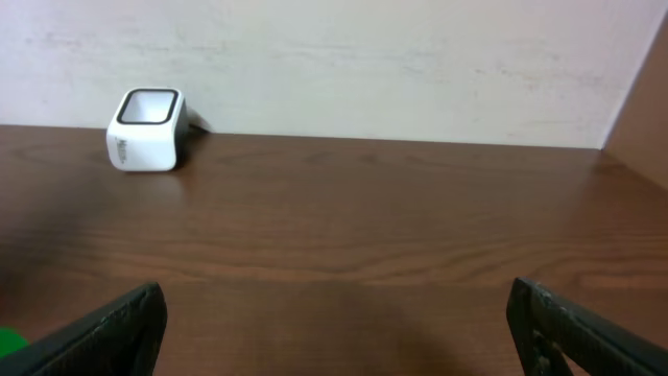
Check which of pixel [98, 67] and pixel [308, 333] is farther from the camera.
pixel [98, 67]
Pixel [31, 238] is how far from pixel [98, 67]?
316 mm
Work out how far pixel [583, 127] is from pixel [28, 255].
821 mm
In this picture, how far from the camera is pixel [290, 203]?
429 mm
